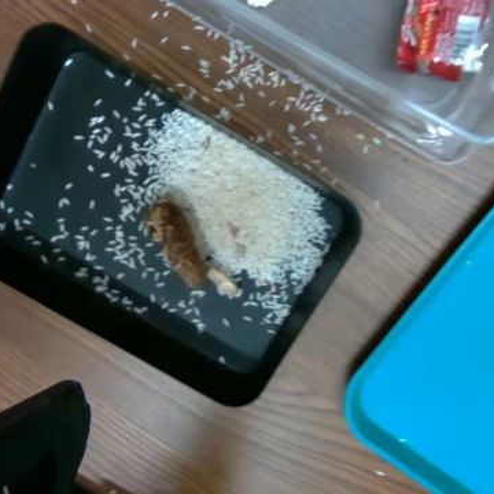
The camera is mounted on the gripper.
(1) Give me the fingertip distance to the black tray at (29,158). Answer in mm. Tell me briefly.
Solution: About 348 millimeters.
